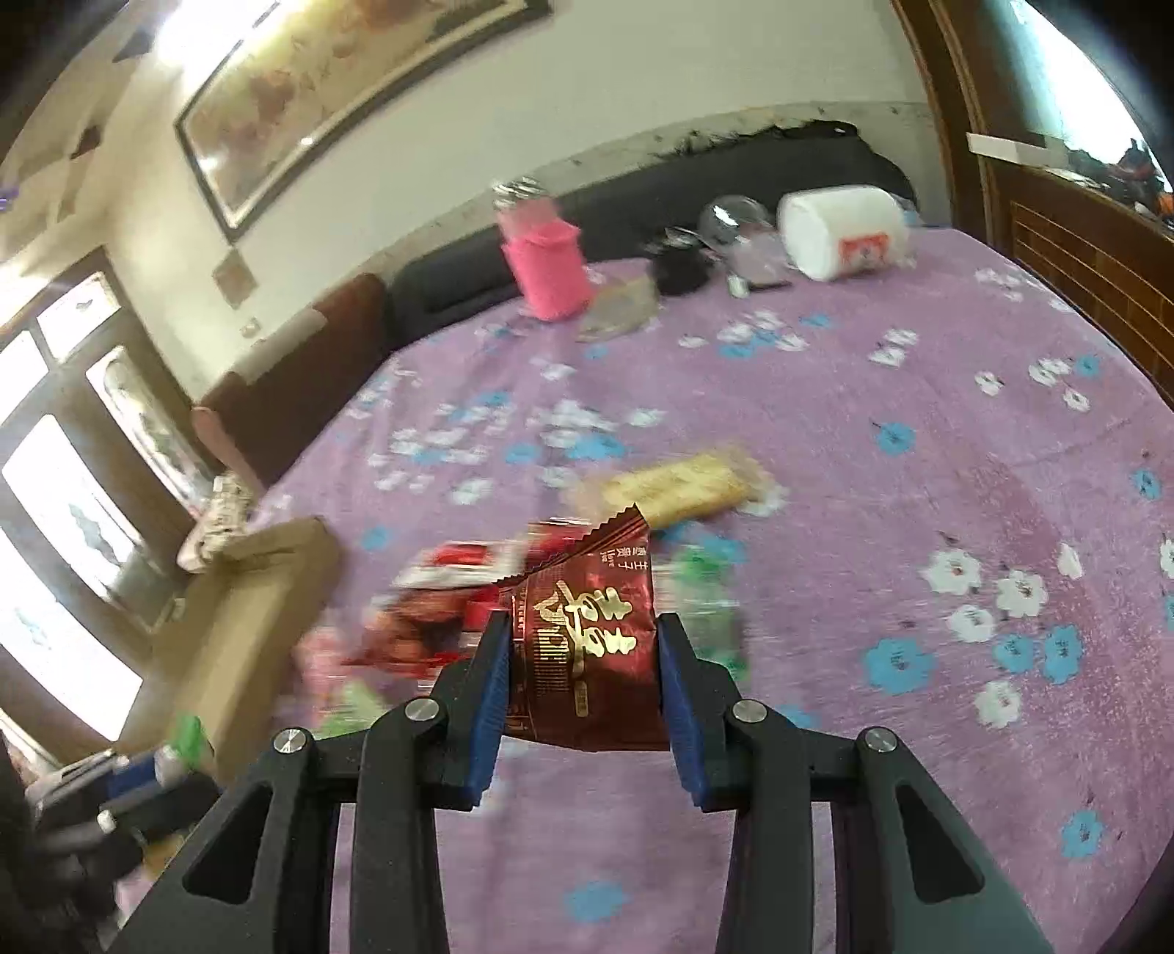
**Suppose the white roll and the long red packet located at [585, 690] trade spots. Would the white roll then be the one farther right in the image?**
no

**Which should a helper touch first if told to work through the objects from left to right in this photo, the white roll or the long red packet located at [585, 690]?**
the long red packet

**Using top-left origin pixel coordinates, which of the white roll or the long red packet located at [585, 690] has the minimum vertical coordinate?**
the white roll

